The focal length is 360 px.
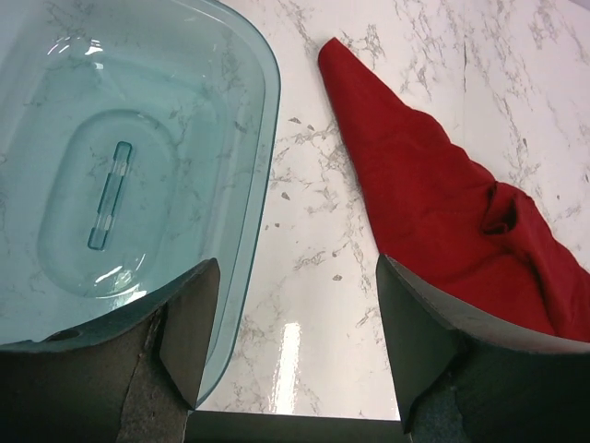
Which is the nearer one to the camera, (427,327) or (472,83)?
(427,327)

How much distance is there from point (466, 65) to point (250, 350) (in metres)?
0.491

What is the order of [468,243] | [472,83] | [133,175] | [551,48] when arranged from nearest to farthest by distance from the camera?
[133,175] < [468,243] < [472,83] < [551,48]

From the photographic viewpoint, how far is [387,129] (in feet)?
1.458

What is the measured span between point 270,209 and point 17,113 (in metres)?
0.248

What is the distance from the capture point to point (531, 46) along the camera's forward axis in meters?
0.581

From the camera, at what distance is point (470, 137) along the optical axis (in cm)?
49.5

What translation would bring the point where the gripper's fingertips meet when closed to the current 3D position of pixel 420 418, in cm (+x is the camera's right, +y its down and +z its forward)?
(3.4, 3.4, -5.4)

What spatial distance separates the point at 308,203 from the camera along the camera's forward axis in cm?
39.8

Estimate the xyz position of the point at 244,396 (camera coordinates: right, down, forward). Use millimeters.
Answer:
(-52, 163, 338)

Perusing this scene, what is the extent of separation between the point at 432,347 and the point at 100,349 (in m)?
0.071

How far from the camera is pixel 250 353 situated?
1.138ft

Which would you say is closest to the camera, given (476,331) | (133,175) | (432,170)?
(476,331)

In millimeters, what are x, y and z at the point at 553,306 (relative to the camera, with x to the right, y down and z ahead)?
(301, 100, 424)

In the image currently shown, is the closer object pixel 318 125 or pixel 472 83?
pixel 318 125

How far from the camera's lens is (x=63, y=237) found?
0.316 metres

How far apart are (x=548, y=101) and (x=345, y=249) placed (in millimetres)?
439

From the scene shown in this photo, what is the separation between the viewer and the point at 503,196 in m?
0.437

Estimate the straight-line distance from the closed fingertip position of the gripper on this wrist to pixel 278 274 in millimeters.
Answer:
226

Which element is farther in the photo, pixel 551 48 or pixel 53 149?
pixel 551 48

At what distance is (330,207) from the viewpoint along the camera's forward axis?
0.406 metres

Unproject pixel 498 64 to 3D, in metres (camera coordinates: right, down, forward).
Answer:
(0.303, -0.243, 0.546)

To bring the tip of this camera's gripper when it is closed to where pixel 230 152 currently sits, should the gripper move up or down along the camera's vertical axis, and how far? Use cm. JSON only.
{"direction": "up", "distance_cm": 9.2}

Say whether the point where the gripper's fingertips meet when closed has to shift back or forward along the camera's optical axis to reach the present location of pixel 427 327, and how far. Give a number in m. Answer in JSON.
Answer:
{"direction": "back", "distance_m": 0.060}

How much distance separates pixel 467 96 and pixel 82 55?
481 mm

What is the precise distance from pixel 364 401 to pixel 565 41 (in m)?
0.674

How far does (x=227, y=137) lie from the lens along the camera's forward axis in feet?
1.258
